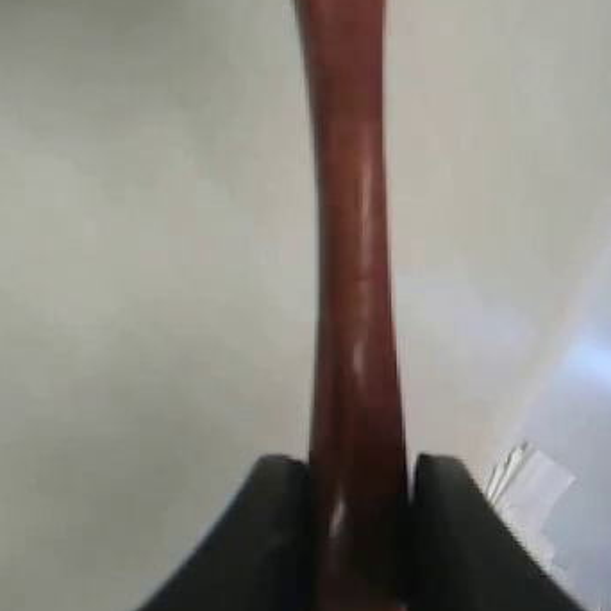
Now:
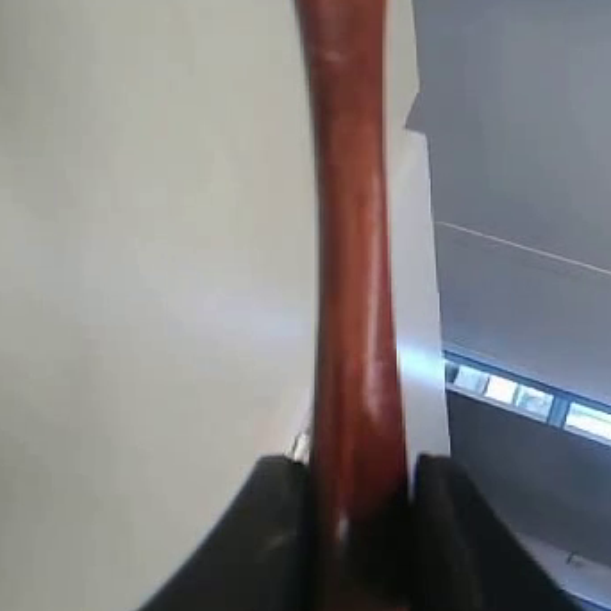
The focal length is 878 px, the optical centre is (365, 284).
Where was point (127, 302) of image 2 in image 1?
hidden
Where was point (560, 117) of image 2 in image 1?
out of view
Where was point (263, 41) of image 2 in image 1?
[496, 31]
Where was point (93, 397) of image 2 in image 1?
[300, 382]
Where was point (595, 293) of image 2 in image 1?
out of view
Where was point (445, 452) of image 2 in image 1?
out of view
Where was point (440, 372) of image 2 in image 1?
out of view
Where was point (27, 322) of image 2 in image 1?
[238, 301]
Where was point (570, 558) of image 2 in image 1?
out of view
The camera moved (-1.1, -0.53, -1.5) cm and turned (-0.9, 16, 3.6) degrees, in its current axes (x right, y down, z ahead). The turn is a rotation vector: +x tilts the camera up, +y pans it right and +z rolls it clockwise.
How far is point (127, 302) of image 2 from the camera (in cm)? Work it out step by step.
Same point in image 1: hidden, so can't triangulate
Depth by eye ≈ 31.0 cm
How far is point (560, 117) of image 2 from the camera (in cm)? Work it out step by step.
Same point in image 1: out of view, so can't triangulate
Depth by eye ≈ 119.9 cm
